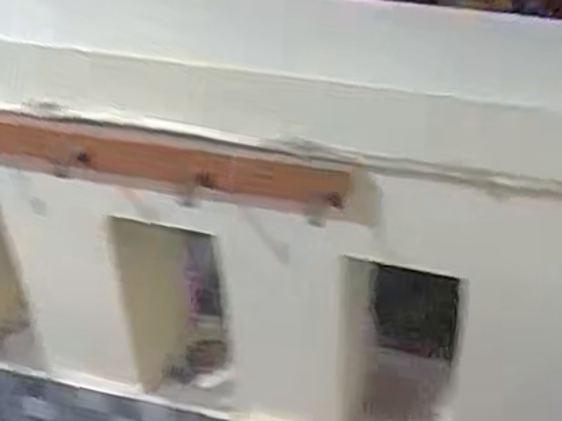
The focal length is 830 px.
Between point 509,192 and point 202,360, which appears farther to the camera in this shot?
point 202,360

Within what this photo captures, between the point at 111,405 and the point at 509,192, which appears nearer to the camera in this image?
the point at 509,192

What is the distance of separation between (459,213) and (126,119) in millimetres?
296

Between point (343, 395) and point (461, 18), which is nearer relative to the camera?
point (461, 18)

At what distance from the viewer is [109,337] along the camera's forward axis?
3.067 ft

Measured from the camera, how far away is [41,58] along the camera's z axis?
721 millimetres

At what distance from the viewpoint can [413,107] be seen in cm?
61.6

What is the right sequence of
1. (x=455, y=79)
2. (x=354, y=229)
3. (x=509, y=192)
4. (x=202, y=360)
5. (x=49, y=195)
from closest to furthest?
(x=455, y=79) → (x=509, y=192) → (x=354, y=229) → (x=49, y=195) → (x=202, y=360)

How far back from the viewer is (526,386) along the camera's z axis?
2.763ft

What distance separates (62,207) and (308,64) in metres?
0.323

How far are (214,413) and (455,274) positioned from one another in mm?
368

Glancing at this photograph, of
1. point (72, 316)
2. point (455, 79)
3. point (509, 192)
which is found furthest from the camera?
point (72, 316)

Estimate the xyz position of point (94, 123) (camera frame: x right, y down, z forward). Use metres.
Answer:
(-0.163, -0.076, 0.729)

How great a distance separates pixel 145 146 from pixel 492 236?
30.8 cm

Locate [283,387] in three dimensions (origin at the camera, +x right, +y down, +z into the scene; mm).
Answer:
(4, 210, 988)

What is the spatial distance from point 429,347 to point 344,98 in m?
0.329

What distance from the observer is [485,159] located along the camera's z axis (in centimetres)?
63.9

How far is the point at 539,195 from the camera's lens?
2.120 feet

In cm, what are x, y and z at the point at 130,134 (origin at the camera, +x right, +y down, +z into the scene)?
(-13.0, -6.6, 72.4)

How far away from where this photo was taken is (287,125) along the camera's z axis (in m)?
0.669

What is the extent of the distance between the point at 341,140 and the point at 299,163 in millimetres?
47

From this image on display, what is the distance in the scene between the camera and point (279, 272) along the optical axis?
0.815 metres

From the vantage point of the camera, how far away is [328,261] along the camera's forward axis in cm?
77.3
